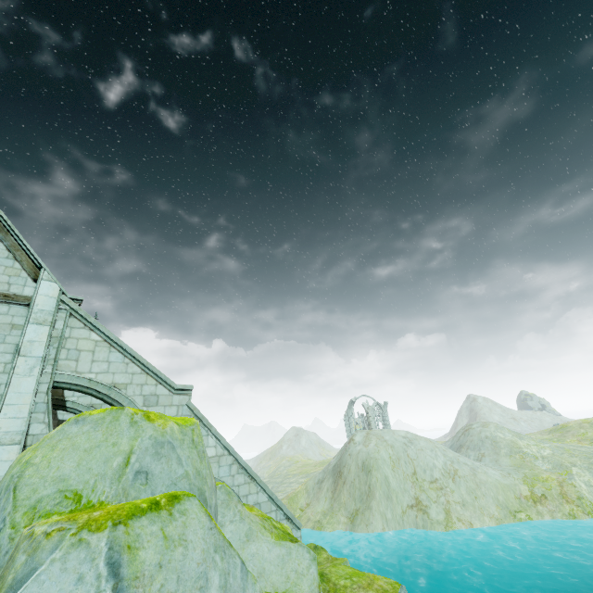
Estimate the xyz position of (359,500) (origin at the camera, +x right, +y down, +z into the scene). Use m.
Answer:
(6.56, 21.43, 31.09)

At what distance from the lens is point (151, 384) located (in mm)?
11109

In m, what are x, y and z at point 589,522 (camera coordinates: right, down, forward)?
(25.07, 19.29, 25.34)

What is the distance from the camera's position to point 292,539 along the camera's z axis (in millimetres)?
9469

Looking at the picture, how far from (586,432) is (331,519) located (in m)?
37.3

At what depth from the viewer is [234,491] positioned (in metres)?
11.5

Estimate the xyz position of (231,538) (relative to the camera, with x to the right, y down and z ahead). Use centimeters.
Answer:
(-188, 696, 852)

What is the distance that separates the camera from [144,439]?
202 inches

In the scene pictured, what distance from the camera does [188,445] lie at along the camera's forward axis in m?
5.85

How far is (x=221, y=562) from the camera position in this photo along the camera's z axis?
13.2ft

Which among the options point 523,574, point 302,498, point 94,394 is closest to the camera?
point 94,394

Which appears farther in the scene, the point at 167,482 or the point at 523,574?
the point at 523,574

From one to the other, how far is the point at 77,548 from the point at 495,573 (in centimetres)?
3238

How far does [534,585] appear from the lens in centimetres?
2162

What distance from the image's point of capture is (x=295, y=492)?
38.4 metres

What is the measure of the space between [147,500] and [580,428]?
5856cm

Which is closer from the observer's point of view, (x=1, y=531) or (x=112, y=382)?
(x=1, y=531)

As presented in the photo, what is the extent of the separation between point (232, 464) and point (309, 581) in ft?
15.0

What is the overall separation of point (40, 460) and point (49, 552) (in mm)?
2307

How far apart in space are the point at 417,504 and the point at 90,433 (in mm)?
33803

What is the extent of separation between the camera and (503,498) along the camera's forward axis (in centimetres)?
2858

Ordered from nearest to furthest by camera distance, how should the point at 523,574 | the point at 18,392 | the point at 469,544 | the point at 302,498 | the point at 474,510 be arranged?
the point at 18,392 → the point at 523,574 → the point at 469,544 → the point at 474,510 → the point at 302,498
